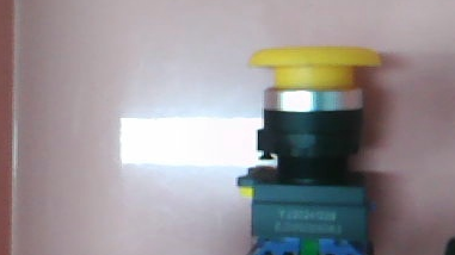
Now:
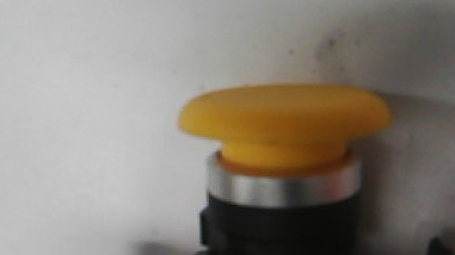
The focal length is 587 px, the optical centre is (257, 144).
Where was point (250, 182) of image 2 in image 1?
moved
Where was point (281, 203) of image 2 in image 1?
moved
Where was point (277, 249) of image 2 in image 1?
moved
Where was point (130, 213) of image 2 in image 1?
out of view
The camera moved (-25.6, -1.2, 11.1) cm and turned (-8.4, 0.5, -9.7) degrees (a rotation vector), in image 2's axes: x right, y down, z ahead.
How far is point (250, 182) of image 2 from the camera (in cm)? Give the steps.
In image 1: it moved, so can't triangulate
Depth by eye ≈ 9.9 cm
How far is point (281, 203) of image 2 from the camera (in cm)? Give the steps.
In image 1: it moved, so can't triangulate
Depth by eye ≈ 9.8 cm
